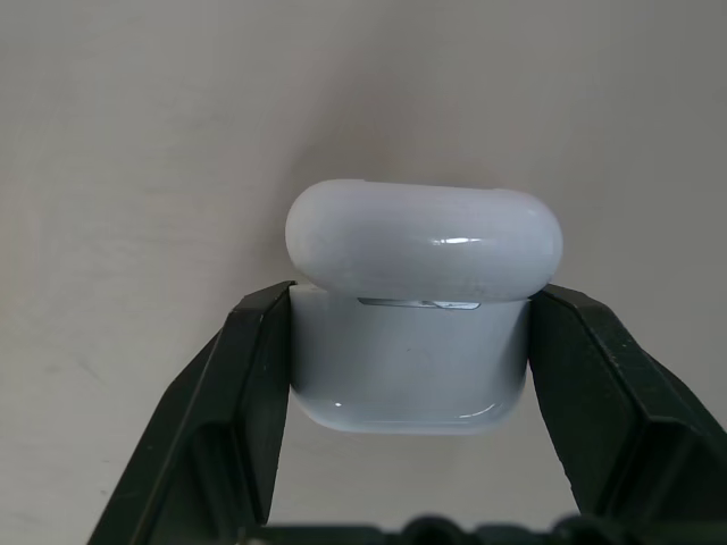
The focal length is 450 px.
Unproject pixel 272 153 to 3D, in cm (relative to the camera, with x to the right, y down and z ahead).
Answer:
(-2.3, -3.1, 11.3)

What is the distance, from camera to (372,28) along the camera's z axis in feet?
0.357

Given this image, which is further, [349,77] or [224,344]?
[349,77]

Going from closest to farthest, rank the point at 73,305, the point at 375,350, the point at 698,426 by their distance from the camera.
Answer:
the point at 698,426
the point at 375,350
the point at 73,305

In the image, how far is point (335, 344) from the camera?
8.6 centimetres

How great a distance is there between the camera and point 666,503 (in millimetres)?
62

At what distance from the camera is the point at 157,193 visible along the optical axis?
0.116 m

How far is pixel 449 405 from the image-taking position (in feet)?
0.289

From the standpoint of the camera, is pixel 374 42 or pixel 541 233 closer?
pixel 541 233

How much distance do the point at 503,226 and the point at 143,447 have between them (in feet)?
0.210

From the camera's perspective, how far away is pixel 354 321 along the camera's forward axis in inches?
3.33

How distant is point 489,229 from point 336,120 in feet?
0.181

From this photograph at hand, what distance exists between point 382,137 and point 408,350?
5.5cm

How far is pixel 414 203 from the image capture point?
2.98 inches

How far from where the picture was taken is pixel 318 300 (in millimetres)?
85

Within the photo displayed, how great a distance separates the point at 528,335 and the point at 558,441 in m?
0.021

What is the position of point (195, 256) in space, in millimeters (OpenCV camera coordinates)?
(-44, -5, 117)

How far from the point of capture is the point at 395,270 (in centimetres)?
7.5

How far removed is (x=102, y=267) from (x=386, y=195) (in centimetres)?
8.8

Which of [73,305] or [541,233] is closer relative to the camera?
[541,233]

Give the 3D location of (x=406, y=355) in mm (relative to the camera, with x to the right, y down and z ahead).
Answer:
(8, 16, 86)

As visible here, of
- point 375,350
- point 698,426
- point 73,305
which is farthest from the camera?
point 73,305
